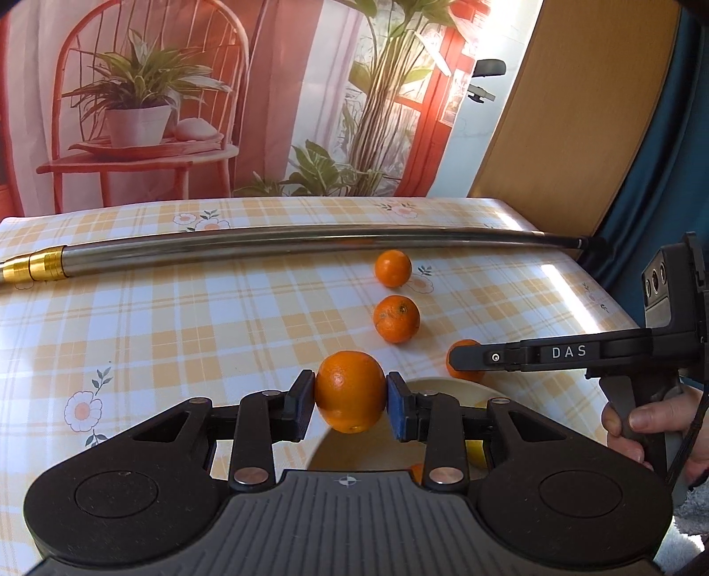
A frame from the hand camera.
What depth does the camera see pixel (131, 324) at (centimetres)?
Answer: 21.8 cm or so.
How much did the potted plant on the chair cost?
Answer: The photo doesn't show what the plant cost, so I can't tell.
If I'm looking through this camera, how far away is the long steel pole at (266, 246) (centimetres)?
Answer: It's roughly 30.5 cm from the lens.
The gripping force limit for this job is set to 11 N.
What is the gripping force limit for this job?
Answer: The gripping force limit is 11 N.
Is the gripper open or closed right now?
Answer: Partly open, around an orange fruit.
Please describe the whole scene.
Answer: A black gripper reaches over a table with a yellow and white checked floral cloth, where there are several round orange fruits and a pale plate. A long metal pole lies across the table, and a hand holds a black device marked DAS on the right. Behind the table are a red chair with a potted plant on it, more greenery and some curtains.
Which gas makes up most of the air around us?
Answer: Nitrogen.
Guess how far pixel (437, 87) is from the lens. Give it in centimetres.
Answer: Pixel (437, 87) sits about 63.6 cm away.
